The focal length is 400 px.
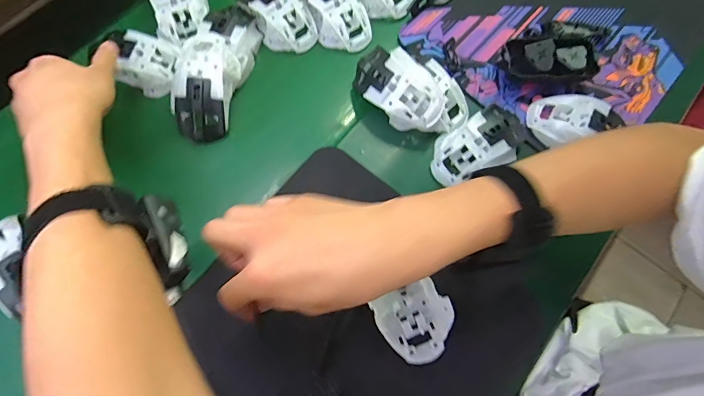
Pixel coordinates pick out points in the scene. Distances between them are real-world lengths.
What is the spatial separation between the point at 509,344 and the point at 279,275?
11.24 inches

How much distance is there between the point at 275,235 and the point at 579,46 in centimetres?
43.0

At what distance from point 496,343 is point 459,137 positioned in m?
0.222

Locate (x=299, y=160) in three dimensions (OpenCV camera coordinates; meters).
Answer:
(-0.058, -0.041, 0.440)

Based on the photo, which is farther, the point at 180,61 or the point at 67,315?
the point at 180,61

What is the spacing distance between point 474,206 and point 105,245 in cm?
22.9

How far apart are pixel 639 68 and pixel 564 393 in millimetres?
411

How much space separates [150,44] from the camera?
0.453 meters

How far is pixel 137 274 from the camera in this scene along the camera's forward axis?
0.778 ft

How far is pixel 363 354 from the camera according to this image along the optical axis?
420mm

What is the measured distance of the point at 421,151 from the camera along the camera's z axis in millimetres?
451

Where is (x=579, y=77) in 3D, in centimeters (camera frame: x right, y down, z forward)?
(27.2, -14.4, 47.4)

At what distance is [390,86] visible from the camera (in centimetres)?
42.3

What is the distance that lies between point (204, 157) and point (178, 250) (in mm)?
173

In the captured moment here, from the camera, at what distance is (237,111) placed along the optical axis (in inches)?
18.05

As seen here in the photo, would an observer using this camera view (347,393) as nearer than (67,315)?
No

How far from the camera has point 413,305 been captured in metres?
0.390

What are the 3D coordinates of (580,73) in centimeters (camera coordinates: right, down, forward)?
(27.2, -14.8, 47.2)

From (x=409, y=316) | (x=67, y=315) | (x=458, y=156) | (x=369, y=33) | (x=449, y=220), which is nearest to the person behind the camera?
(x=67, y=315)

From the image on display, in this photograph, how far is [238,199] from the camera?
435 mm

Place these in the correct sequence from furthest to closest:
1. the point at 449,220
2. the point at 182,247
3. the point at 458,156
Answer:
the point at 458,156, the point at 182,247, the point at 449,220

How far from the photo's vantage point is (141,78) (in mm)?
452

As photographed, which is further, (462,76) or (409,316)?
(462,76)
